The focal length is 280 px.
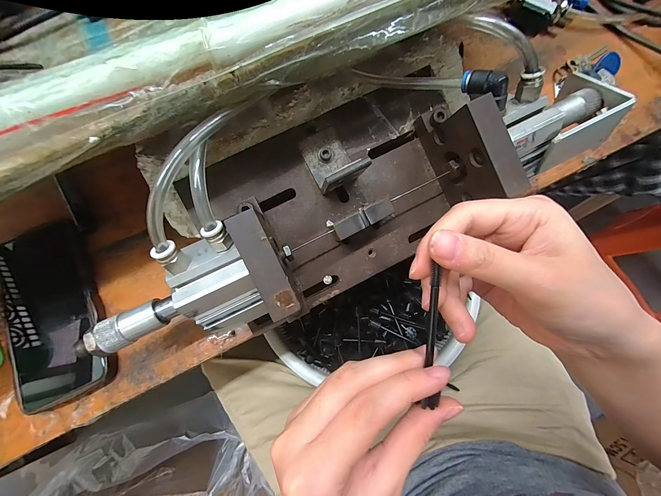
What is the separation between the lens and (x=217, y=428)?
1.488 ft

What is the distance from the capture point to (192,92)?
15.7 cm

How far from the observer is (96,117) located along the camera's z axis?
0.497 ft

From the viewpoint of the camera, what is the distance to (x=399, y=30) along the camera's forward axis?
0.175 meters

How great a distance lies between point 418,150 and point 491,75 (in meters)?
0.077

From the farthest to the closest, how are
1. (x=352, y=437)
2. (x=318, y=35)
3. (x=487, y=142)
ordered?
(x=487, y=142), (x=318, y=35), (x=352, y=437)

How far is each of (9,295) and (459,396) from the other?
532mm

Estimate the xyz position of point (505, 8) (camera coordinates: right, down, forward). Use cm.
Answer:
(21.5, -29.4, 34.1)

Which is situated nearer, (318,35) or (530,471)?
(318,35)

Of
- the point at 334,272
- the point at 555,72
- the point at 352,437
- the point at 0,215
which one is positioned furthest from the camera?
the point at 555,72

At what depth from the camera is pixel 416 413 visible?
0.146 m

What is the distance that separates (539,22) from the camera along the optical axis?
1.070ft

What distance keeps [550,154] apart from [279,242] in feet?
0.741

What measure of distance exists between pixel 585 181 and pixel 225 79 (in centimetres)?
72.3

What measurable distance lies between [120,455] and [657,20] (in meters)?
0.948

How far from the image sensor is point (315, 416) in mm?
137

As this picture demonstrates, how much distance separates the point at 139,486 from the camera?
1.564 feet

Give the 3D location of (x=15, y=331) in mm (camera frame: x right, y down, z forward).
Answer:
(-307, 82, 271)

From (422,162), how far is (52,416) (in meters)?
0.401

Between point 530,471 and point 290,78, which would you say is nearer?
point 290,78

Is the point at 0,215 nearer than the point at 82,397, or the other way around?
the point at 82,397

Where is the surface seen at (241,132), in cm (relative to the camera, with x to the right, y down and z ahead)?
(-8.0, -10.4, 25.0)

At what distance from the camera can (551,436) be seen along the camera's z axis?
0.318 meters
